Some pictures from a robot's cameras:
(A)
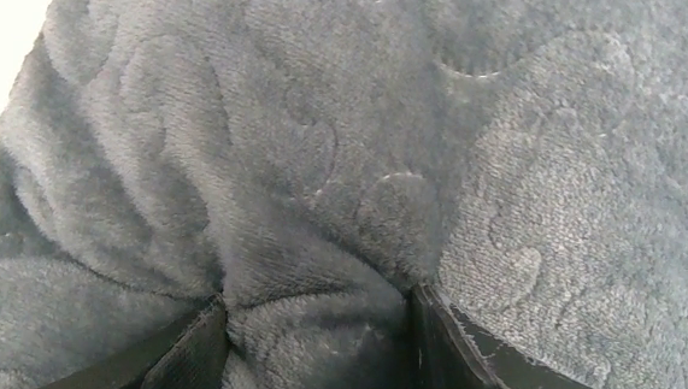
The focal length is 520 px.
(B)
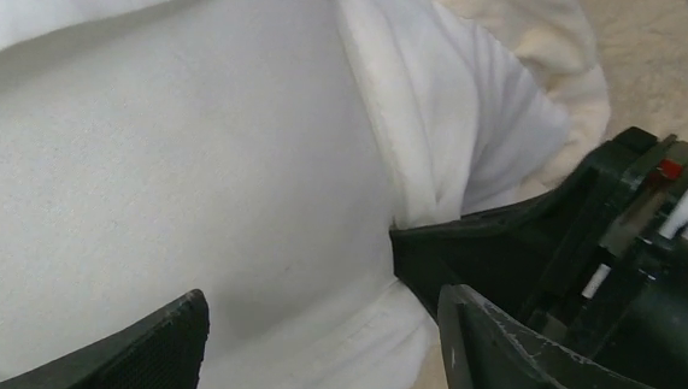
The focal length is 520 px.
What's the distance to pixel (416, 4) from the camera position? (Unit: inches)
about 8.3 in

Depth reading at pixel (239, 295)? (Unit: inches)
about 7.4 in

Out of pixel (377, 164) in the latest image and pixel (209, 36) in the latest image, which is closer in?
pixel (209, 36) in the latest image

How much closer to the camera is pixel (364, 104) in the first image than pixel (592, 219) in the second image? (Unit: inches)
1.0 in

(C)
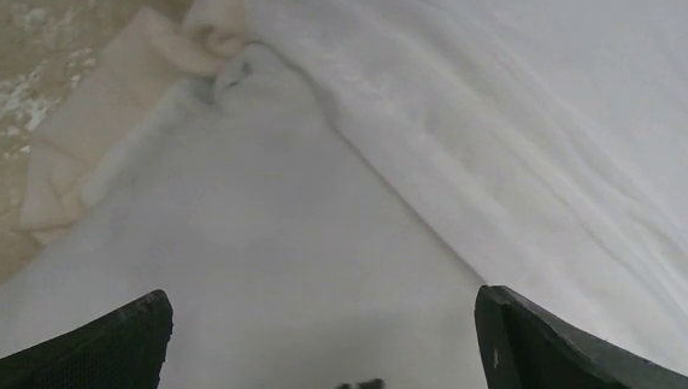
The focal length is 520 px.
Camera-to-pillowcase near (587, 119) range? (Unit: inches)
about 8.0 in

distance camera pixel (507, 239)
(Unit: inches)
about 7.5 in

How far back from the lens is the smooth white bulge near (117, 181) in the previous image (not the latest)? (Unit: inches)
about 6.5 in

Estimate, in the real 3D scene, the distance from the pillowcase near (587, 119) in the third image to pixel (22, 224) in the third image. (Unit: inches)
about 11.7 in

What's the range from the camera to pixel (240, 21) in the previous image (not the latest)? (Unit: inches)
about 7.1 in

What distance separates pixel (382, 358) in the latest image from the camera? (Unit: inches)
about 7.5 in

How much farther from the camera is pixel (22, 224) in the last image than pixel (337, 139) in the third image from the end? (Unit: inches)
6.6 in

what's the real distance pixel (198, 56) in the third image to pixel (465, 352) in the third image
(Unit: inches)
about 9.5 in

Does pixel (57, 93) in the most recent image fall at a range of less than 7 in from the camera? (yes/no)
no

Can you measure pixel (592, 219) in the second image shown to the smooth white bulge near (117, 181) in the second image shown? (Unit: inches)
about 5.8 in

